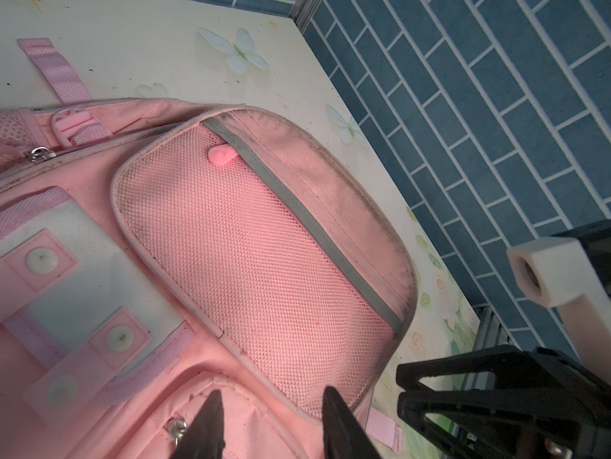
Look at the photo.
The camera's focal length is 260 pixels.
1. Estimate the distance between the fingertips and the bag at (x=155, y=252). Use centimetres. Round it. Tell me briefly.
Distance from the fingertips to the bag: 11cm.
